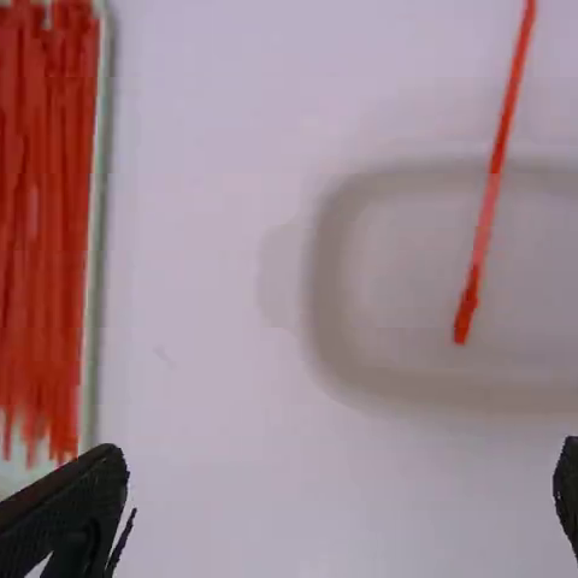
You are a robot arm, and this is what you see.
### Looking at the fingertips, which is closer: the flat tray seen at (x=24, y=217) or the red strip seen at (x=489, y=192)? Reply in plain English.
closer: the red strip

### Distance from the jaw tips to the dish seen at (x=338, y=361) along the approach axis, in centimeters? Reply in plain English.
Still 16 centimetres.

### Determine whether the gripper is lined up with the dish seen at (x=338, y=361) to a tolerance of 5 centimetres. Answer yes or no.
No

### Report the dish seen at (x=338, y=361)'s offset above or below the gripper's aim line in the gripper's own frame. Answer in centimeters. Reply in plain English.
Shift 8 centimetres down.

